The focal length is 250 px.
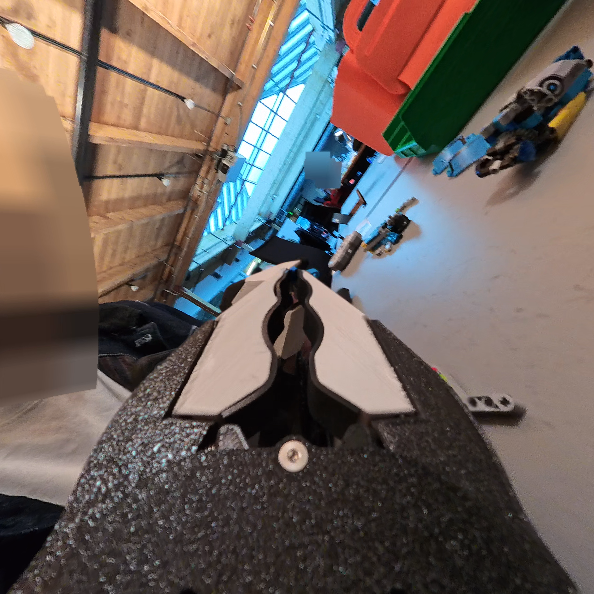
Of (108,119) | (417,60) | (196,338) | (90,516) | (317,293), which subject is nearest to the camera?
(90,516)

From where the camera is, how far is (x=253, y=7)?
3.901 metres

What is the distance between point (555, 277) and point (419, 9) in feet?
2.366

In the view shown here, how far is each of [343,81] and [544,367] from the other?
746 mm

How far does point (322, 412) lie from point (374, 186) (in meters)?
1.011

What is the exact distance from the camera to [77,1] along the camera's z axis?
6.801 feet

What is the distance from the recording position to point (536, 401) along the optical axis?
11.3 centimetres

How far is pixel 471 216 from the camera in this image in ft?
0.817

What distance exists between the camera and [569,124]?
0.196 meters

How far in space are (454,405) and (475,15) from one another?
572 millimetres

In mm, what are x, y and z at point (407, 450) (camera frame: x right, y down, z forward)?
(25, 34, 56)

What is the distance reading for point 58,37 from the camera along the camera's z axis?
210.2cm

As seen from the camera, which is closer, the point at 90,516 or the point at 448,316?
the point at 90,516

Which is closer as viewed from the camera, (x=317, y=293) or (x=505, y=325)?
(x=317, y=293)

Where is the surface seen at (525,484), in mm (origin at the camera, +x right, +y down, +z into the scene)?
(92, 76, 100)

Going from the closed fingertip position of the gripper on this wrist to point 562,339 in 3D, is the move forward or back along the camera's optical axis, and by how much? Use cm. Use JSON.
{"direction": "back", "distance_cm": 3.4}

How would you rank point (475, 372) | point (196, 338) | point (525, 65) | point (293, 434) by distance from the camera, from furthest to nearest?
point (525, 65) > point (293, 434) > point (475, 372) > point (196, 338)

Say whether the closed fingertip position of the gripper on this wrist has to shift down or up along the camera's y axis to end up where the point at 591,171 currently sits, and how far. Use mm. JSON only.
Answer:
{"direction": "up", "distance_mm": 64}

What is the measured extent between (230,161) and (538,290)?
17.189ft

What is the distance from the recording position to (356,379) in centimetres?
7.2

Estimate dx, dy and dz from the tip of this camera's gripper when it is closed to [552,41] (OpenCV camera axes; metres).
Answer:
(0.326, -0.311, 0.165)

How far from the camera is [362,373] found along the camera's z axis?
2.90 inches

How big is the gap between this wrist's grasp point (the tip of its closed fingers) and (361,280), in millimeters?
313

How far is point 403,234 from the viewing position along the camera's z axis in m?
0.391

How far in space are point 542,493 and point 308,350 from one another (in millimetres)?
180

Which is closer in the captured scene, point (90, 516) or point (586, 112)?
point (90, 516)

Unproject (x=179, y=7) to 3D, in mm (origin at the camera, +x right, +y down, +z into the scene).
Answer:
(-1375, -3377, 2911)
